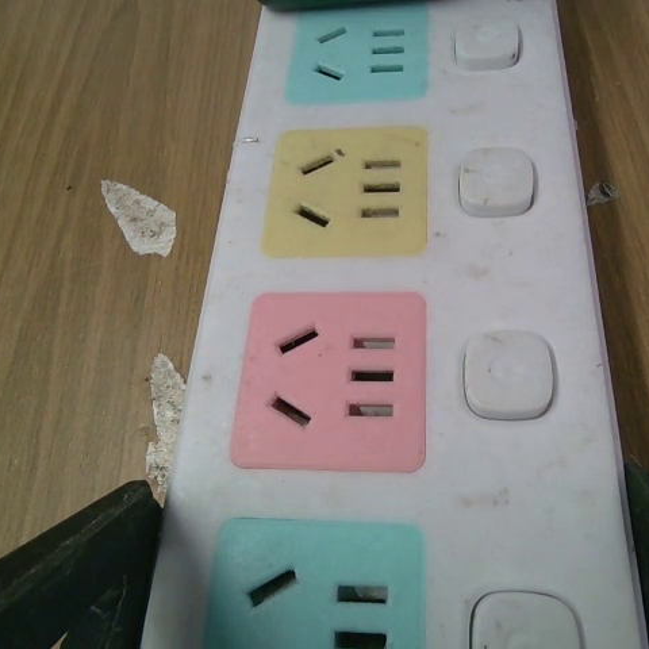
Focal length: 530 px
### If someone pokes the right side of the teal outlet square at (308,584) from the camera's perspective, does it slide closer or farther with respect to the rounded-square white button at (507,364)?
Farther.

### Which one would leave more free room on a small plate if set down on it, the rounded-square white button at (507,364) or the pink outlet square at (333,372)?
The rounded-square white button.

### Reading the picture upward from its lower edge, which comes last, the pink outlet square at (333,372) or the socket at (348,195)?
The socket.

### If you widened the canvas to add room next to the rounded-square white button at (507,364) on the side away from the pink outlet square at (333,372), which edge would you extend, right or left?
Right.

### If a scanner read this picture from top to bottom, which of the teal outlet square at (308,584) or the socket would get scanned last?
The teal outlet square.

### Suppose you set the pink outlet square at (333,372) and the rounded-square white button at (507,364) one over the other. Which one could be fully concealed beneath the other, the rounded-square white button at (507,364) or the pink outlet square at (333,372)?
The rounded-square white button.

